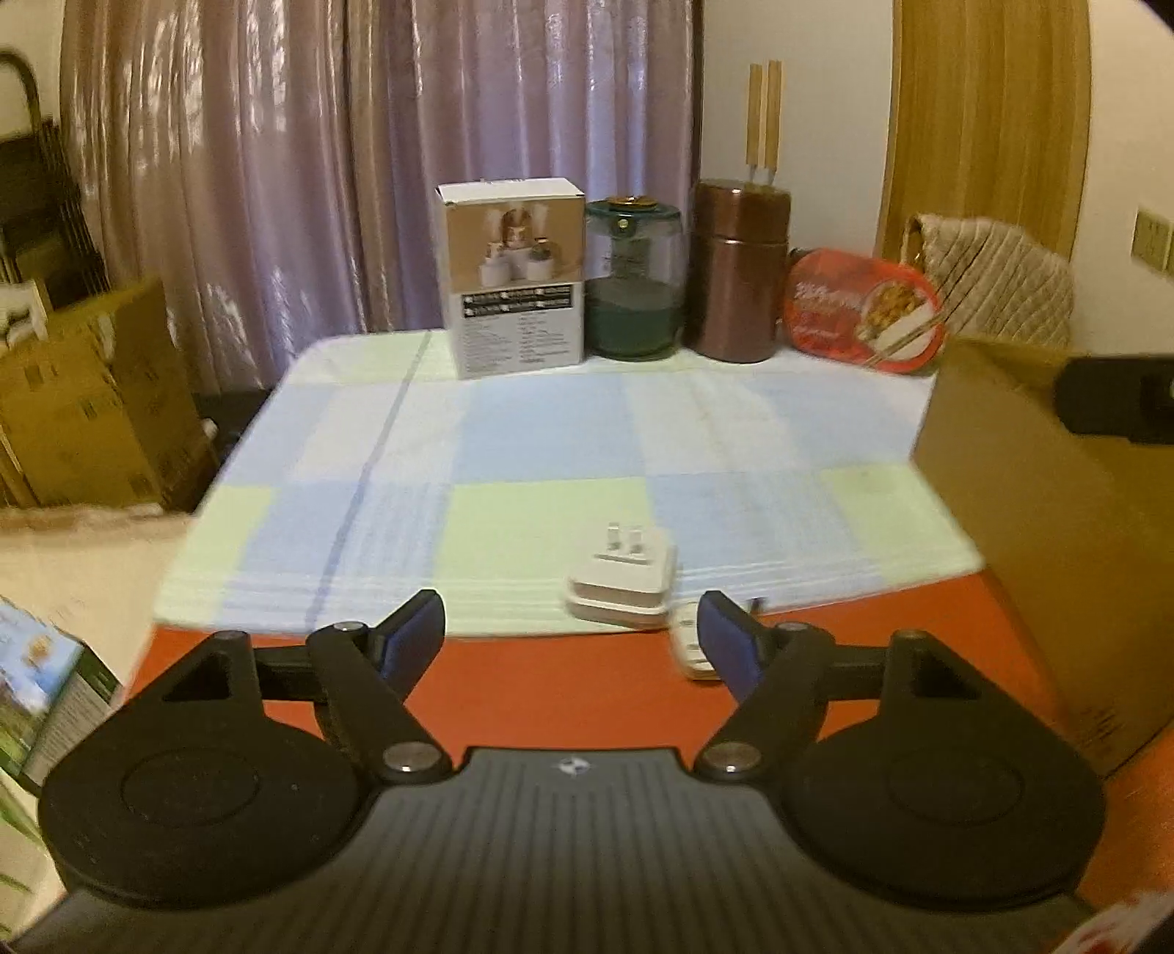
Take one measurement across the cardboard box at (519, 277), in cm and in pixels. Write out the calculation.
True span ≈ 13.7 cm
Endpoints: (439, 280), (582, 275)
Apparent span = √((582 - 439)² + (280 - 275)²) = 143 px
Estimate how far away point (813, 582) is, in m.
0.326
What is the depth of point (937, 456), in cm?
38.7
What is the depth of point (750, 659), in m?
0.100
